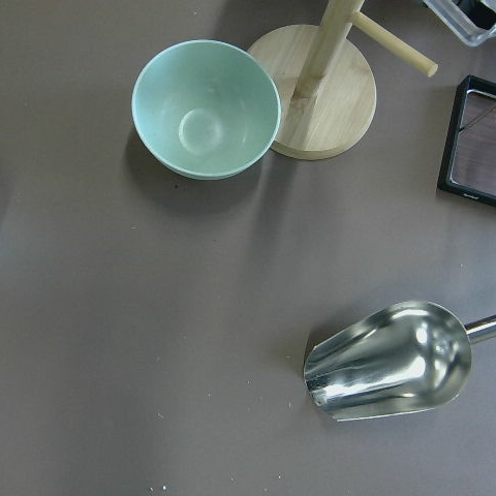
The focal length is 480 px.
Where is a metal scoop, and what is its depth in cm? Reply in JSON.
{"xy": [402, 361], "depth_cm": 44.0}
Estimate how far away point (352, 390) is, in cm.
43.8
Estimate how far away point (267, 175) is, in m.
0.49
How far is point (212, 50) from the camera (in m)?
0.45
